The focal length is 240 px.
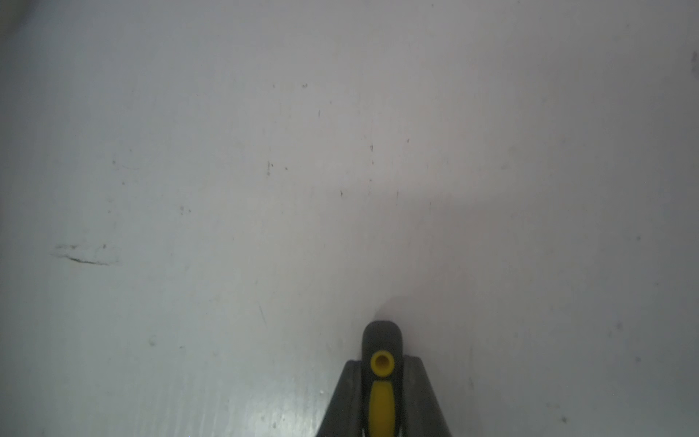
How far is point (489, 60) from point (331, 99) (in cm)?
6.9

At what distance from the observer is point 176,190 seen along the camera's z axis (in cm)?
11.4

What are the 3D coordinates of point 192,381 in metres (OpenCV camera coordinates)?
(-0.073, 0.063, 0.105)

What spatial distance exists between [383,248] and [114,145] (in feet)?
0.456

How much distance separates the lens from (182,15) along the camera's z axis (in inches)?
4.74

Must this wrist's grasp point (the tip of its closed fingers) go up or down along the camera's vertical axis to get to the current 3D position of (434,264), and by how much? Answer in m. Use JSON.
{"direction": "up", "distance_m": 0.036}

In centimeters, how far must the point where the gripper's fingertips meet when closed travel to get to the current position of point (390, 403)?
2.7

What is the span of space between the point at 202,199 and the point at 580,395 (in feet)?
0.556

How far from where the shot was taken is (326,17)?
113 mm

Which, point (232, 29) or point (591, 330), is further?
point (232, 29)

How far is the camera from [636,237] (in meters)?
0.091

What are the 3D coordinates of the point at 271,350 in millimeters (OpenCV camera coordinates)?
(-38, 49, 103)

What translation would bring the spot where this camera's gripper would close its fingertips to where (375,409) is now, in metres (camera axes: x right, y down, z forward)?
(-0.001, -0.004, -0.028)

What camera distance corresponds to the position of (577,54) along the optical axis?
9.9cm

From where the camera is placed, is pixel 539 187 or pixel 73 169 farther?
pixel 73 169

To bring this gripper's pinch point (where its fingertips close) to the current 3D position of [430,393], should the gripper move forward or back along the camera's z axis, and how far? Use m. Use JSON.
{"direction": "back", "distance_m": 0.026}

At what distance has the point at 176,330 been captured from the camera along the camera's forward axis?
10.8cm

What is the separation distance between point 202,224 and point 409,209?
0.093 meters

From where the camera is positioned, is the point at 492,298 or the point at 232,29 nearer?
the point at 492,298

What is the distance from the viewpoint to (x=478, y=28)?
105 millimetres

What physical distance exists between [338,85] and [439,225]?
73 mm

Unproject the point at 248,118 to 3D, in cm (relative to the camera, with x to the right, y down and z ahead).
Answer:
(-5.2, -4.6, 11.3)

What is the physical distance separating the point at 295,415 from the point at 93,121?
162 millimetres

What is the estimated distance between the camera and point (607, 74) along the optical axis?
9.7 cm

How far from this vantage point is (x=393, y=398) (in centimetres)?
7.0
